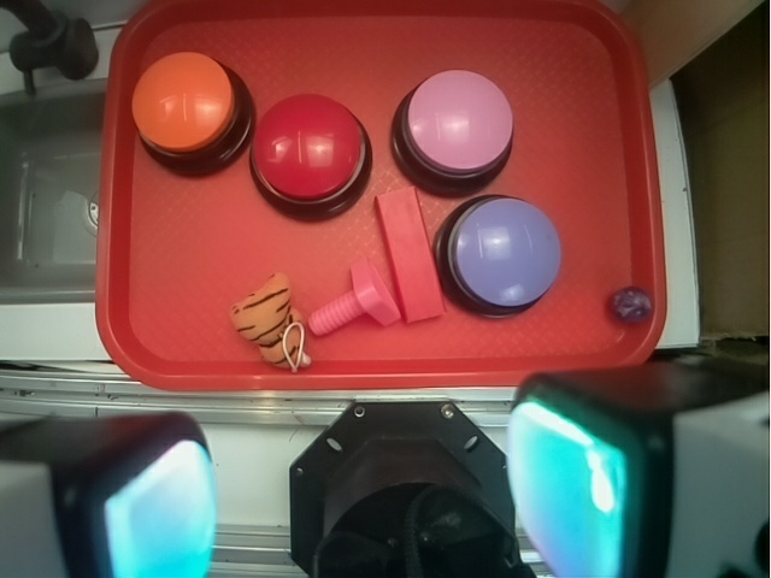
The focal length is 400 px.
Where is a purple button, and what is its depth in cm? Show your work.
Pixel: (505, 251)
Endpoints: (463, 210), (540, 297)
Span in pixels = sqrt((540 - 463)**2 + (297 - 210)**2) = 116 px
Real span ~ 7.7 cm
Depth = focal length * real span / span in pixels = 400 * 7.7 / 116 = 26.6 cm
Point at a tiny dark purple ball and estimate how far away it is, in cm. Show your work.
Pixel: (629, 304)
Endpoints: (611, 305), (652, 305)
Span in pixels = 652 - 611 = 41 px
Real span ~ 2.8 cm
Depth = focal length * real span / span in pixels = 400 * 2.8 / 41 = 27.3 cm
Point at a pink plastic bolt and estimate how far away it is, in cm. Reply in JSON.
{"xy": [355, 301], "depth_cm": 28.2}
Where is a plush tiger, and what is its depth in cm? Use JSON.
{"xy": [268, 318], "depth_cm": 27.7}
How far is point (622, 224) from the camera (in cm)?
29.7
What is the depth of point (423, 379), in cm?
28.1
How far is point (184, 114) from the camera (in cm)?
26.8
